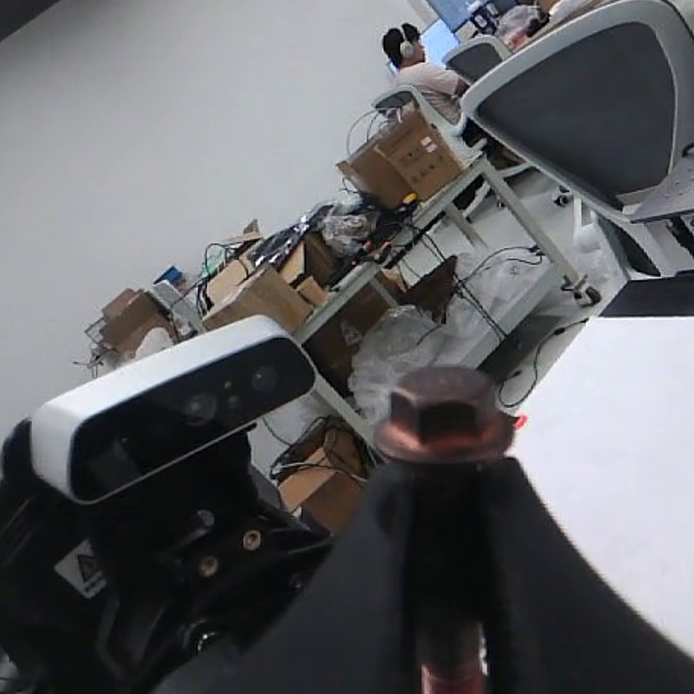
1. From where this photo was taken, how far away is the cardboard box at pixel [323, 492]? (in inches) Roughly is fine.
83 inches.
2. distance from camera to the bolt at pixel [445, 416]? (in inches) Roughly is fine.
4 inches.
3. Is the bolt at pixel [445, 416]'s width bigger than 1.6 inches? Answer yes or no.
No.
